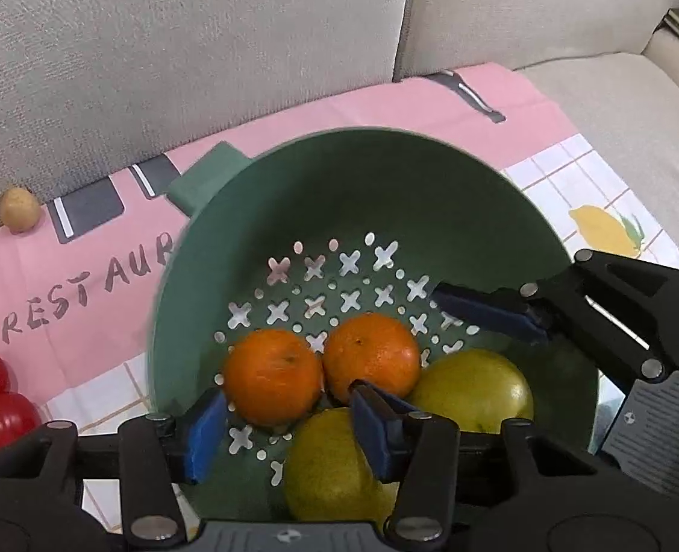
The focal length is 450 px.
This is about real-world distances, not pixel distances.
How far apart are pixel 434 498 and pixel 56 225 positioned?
0.250 m

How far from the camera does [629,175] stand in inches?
14.73

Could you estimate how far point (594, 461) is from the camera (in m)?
0.076

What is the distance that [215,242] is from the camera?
0.173m

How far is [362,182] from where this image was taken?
0.690 ft

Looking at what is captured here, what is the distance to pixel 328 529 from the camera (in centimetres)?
6.1

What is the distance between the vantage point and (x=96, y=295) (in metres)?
0.208

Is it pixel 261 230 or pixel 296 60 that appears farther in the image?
pixel 296 60

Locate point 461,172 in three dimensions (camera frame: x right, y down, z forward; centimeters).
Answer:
(5.8, -4.9, 20.4)

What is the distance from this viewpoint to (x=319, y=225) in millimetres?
229

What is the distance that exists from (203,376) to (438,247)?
139mm

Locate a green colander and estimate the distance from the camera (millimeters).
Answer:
(346,177), 205 millimeters

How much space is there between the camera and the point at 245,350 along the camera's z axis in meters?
0.188

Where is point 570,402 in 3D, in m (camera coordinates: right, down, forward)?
(0.108, 0.057, 0.183)

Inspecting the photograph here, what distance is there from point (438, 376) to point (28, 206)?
23.9cm

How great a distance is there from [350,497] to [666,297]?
13.2cm

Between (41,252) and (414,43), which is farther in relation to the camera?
(414,43)

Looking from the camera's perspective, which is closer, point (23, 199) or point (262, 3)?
point (23, 199)
